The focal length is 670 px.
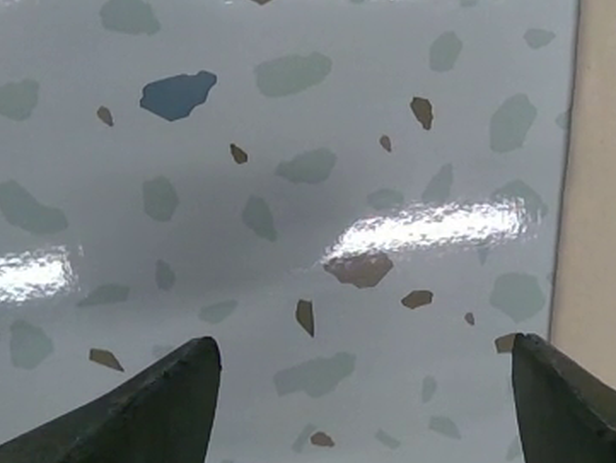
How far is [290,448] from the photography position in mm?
215

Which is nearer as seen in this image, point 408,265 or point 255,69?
point 255,69

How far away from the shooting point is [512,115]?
0.649 ft

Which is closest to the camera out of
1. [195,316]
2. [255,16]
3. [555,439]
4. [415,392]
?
[555,439]

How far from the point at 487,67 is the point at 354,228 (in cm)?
6.2

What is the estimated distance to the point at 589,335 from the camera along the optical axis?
226mm

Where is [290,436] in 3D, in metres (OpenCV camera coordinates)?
(-0.005, 0.065, 0.214)

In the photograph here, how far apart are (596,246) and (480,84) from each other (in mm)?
72

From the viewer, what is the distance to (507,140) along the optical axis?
0.656ft

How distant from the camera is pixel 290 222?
19.4cm

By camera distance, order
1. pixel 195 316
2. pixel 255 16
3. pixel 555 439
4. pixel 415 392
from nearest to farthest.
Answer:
1. pixel 555 439
2. pixel 255 16
3. pixel 195 316
4. pixel 415 392

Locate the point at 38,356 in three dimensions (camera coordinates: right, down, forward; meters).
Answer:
(-0.072, 0.034, 0.190)

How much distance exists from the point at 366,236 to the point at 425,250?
2.0 cm

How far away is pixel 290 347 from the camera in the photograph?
0.205 m

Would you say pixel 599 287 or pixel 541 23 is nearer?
pixel 541 23

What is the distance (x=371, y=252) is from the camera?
0.201 metres

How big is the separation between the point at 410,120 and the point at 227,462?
0.119 metres

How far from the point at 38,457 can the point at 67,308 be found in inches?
4.14

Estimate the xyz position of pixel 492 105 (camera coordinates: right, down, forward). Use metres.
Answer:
(0.056, -0.038, 0.196)

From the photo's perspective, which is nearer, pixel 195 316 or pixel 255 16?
pixel 255 16

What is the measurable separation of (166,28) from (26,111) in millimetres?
39

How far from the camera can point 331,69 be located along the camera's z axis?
18.4 centimetres

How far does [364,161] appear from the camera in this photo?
0.193 metres
